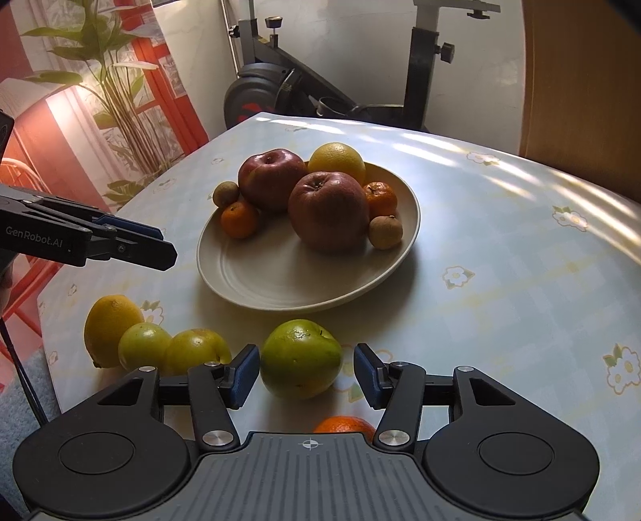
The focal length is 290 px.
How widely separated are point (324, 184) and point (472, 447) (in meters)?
0.197

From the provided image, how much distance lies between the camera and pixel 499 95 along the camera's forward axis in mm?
680

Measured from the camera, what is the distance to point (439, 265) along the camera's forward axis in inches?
8.59

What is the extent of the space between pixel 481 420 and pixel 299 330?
0.099m

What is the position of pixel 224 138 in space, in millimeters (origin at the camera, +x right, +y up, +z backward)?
(-163, 280, -529)

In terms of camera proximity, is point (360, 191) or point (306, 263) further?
point (306, 263)

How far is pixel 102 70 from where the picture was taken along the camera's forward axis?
0.492m

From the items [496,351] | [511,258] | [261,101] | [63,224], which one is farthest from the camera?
[261,101]

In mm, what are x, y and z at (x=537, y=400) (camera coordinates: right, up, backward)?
(141, -74, -132)

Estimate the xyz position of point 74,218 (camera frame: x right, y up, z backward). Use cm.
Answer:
(-13.5, 3.6, -13.2)

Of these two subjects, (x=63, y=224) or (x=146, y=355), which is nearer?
(x=63, y=224)

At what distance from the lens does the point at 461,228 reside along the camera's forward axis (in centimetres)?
23.7

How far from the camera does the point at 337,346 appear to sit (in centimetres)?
14.7

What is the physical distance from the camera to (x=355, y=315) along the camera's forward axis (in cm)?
20.9

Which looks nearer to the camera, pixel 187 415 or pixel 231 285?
pixel 187 415

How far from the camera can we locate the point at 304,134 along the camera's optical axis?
1.456 feet

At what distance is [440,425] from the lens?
0.142 m

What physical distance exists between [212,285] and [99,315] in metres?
0.100

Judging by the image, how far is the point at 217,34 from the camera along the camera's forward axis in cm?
94.9

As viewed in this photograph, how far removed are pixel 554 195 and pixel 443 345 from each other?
237mm

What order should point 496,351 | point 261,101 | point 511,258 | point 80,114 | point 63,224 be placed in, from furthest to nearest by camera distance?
1. point 261,101
2. point 80,114
3. point 511,258
4. point 496,351
5. point 63,224

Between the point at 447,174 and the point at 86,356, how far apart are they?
437 mm

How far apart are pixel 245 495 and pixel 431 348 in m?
0.165
